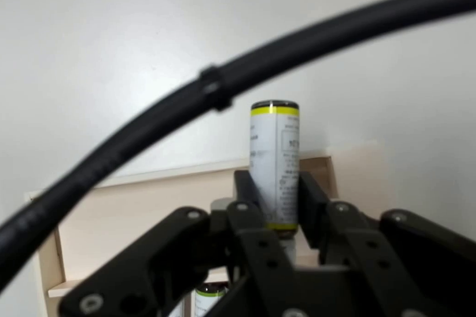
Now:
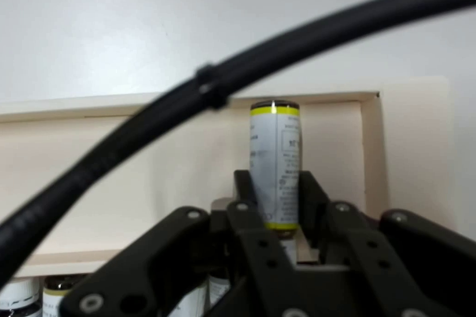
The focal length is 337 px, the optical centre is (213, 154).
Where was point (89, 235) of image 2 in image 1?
hidden
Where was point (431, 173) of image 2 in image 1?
[375, 211]
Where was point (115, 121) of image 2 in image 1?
[155, 184]
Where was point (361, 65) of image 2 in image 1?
[325, 131]
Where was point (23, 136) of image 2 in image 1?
[97, 198]
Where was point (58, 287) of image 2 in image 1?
hidden
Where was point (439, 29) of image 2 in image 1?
[382, 99]
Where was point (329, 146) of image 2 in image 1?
hidden
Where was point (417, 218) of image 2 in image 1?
on the gripper
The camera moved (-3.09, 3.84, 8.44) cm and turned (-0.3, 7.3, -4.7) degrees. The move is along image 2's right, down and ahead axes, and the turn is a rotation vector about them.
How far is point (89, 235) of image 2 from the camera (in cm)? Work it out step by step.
In image 1: hidden, so can't triangulate
Depth by eye ≈ 19.9 cm
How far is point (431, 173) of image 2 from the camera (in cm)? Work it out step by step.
In image 1: (375, 211)
Lens distortion: small
Corrected for the turn = (375, 211) rotated by (0.3, -7.3, 4.7) degrees = (320, 217)
Shift in x = 320 - 431 = -111 px
Pixels from centre = 320 - 213 = 107 px
Depth = (focal length × move right - pixels from centre × move ahead) / shift = (337 × (-3.09) - 107 × 8.44) / (-111) = (-1041.33 - 903.08) / (-111) = -1944.41 / (-111) = 17.5 cm
